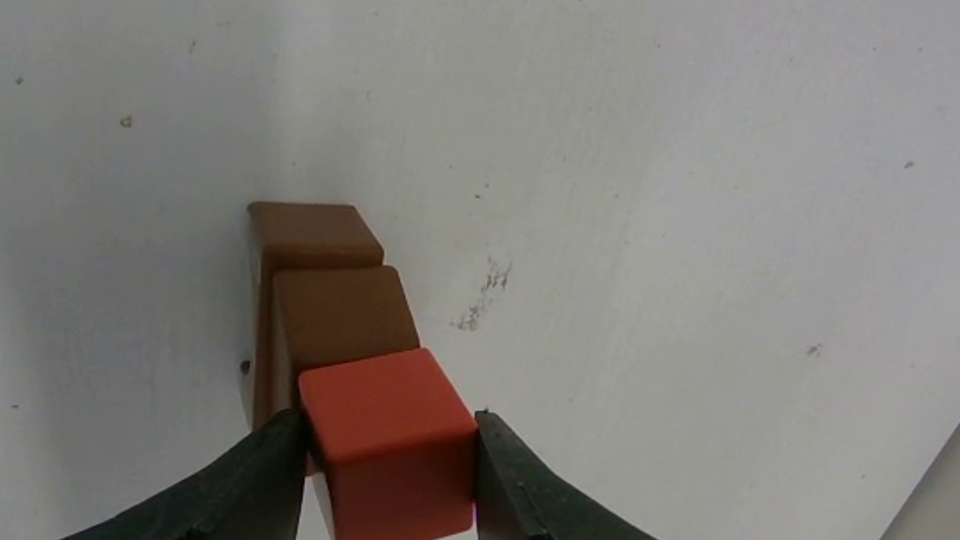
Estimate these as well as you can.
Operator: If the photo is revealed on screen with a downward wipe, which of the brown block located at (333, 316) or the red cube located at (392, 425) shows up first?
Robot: The brown block.
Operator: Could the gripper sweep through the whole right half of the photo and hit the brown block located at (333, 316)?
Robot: No.
